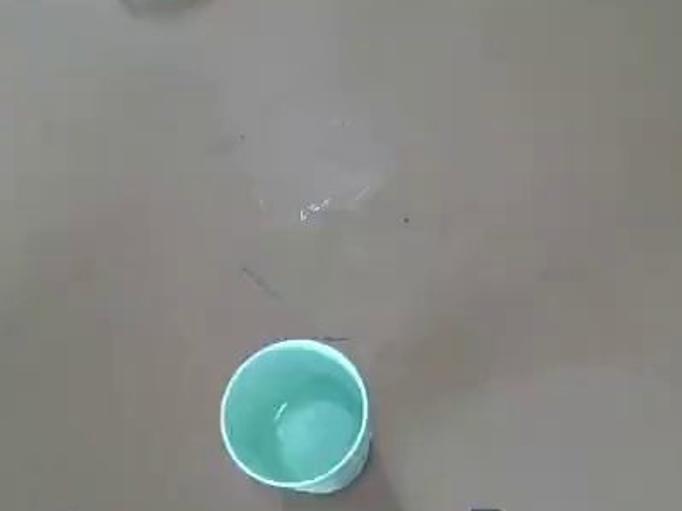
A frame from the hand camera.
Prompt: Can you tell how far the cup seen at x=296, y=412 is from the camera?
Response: approx. 40.9 cm

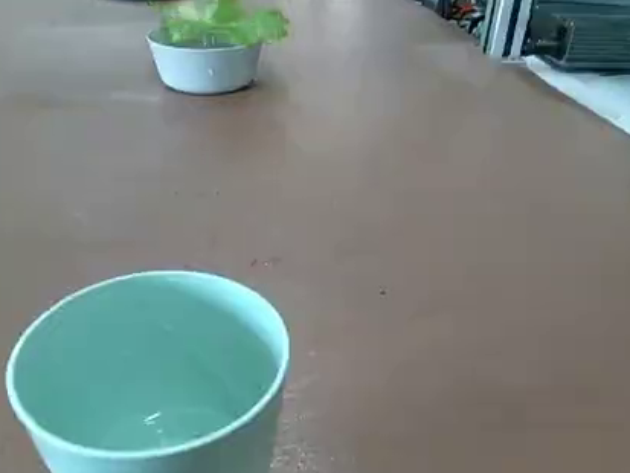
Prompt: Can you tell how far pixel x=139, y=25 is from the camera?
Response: approx. 85.6 cm

